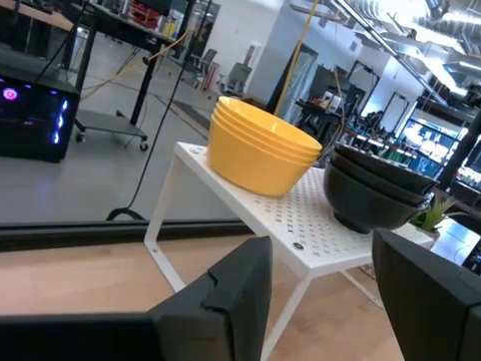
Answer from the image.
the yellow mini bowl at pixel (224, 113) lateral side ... Left.
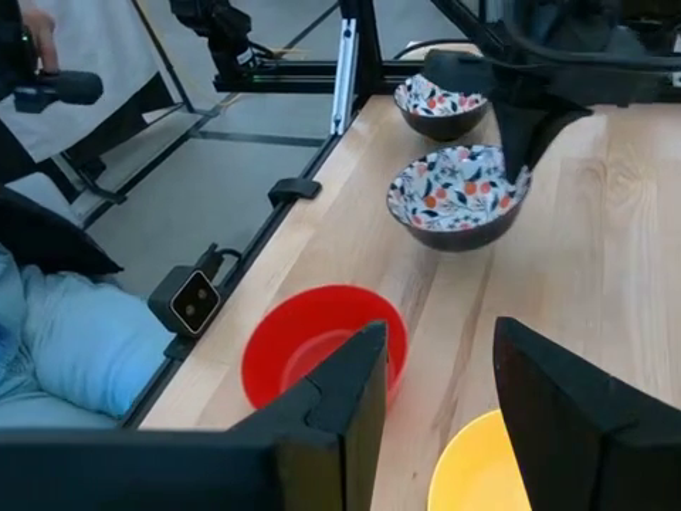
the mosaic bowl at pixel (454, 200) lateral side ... Right.
